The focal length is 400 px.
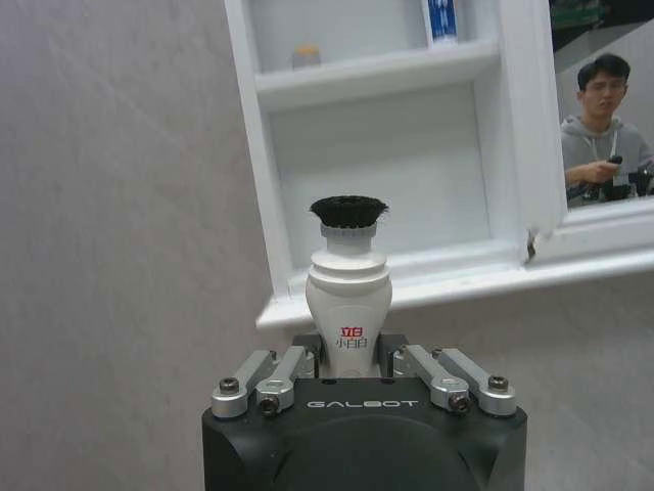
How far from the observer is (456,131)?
534 mm

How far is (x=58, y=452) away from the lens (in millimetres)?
604

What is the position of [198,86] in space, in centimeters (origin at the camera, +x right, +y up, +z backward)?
(-17.5, 22.2, -53.8)

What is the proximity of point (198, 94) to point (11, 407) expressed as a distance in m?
0.540

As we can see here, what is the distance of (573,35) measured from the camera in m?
0.452

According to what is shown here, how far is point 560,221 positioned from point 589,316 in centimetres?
21.4

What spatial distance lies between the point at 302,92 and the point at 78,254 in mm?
388

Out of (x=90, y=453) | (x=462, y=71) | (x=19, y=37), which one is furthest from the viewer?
(x=90, y=453)

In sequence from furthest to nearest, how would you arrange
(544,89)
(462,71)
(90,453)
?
(90,453) → (462,71) → (544,89)

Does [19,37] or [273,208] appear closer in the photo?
[273,208]

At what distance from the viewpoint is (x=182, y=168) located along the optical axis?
1.804 feet

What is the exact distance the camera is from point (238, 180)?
21.63 inches

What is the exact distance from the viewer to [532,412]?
0.578 metres

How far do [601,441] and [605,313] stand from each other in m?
0.197

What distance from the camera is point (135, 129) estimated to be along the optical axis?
54.5cm

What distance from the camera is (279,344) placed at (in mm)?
564

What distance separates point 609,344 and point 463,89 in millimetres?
416

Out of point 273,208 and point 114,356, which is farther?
point 114,356

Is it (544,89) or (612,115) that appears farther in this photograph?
(612,115)

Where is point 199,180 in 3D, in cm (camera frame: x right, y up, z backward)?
(-17.7, 9.7, -55.1)

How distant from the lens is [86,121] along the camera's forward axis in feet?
1.787

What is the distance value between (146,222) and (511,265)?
0.475 metres

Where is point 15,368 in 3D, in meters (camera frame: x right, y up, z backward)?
(-0.462, -0.173, -0.588)
